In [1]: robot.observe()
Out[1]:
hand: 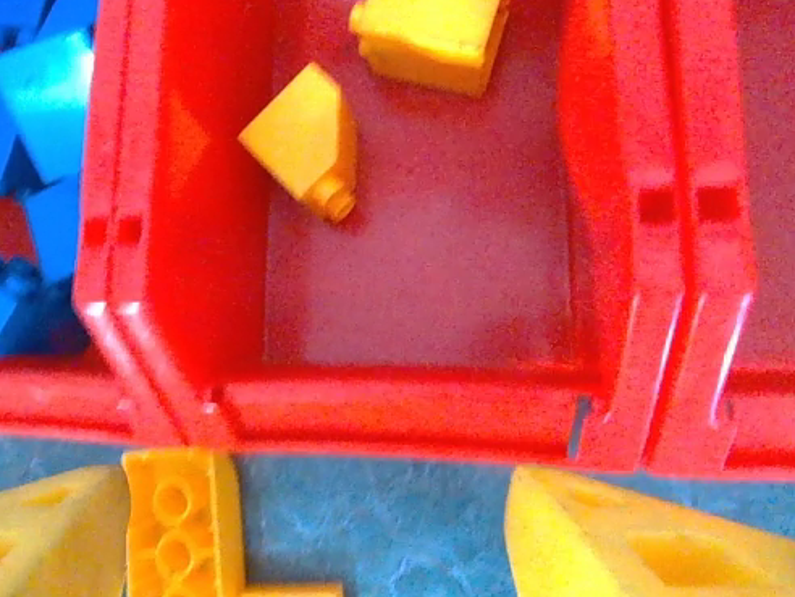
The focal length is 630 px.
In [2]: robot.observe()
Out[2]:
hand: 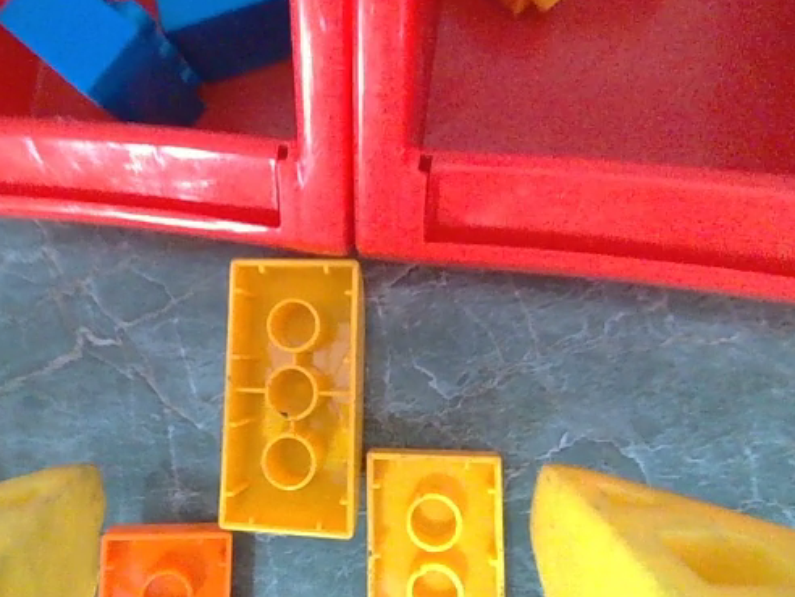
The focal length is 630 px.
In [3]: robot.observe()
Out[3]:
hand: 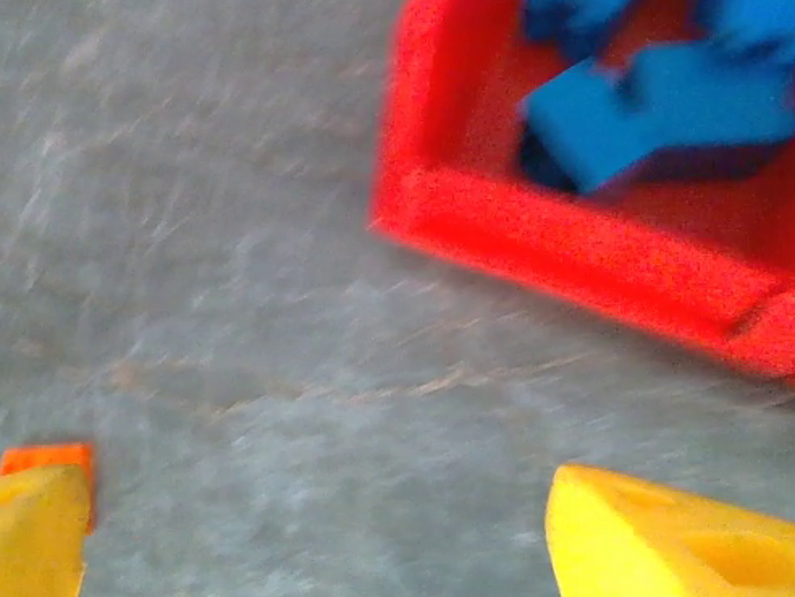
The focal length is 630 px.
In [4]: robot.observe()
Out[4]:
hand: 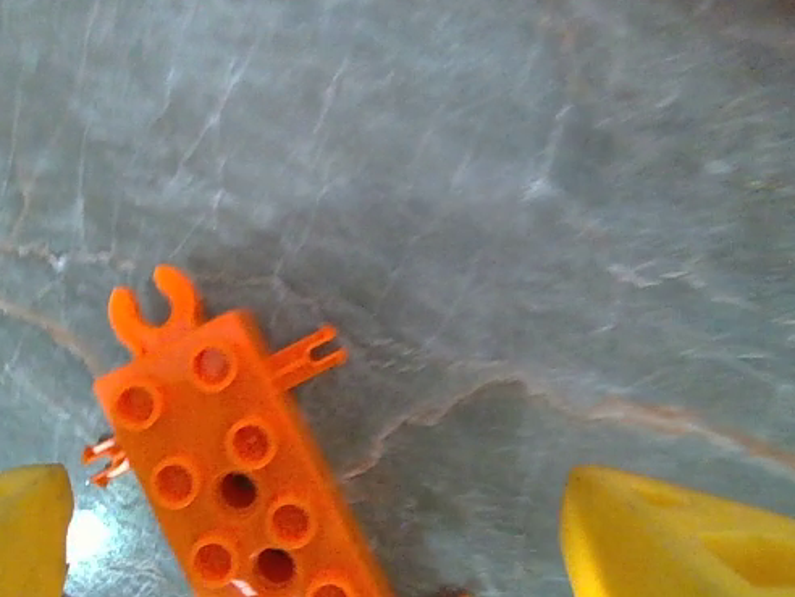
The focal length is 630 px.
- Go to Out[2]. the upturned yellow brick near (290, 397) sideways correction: left: 0.7 cm
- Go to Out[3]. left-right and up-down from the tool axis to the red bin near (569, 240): right: 6.8 cm, up: 0.2 cm
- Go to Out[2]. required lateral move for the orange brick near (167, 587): left
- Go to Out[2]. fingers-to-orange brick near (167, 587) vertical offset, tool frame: down: 7.0 cm
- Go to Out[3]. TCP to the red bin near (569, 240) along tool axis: 8.8 cm
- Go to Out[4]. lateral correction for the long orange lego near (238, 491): left
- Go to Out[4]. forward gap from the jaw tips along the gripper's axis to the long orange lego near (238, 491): 2.3 cm
